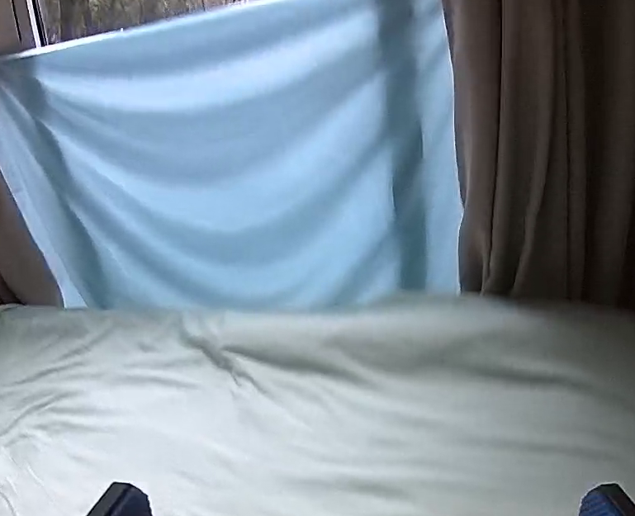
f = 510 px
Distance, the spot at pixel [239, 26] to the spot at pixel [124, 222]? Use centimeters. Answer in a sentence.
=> The distance separating the spot at pixel [239, 26] and the spot at pixel [124, 222] is roughly 58.7 centimeters.
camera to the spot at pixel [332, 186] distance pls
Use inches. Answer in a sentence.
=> From the lens, the spot at pixel [332, 186] is about 43.6 inches away.
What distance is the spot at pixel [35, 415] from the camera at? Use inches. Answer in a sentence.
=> In this image, the depth of the spot at pixel [35, 415] is roughly 34.1 inches.
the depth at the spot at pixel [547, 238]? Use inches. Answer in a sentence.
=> Measured from the camera, the spot at pixel [547, 238] is 32.6 inches away.
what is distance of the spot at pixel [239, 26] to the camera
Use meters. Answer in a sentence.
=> The camera sees the spot at pixel [239, 26] at a depth of 0.974 meters.
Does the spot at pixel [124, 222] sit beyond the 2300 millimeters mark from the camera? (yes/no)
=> No.
